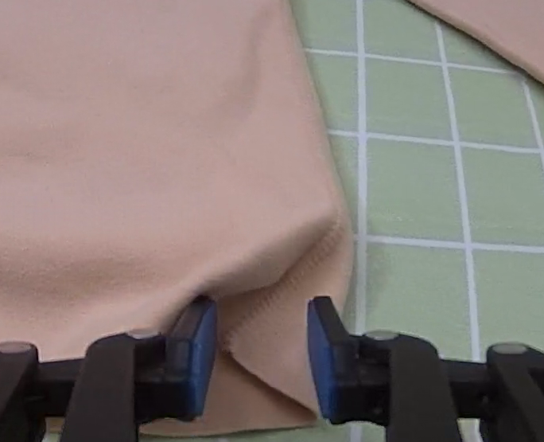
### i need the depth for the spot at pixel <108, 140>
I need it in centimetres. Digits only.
21.9

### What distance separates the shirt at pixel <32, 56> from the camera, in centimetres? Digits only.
24.5

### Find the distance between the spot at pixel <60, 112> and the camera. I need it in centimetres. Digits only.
22.7

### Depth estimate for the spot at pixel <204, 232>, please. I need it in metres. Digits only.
0.173

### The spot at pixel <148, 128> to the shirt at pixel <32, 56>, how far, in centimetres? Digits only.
7.5

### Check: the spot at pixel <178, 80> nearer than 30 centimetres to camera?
Yes.

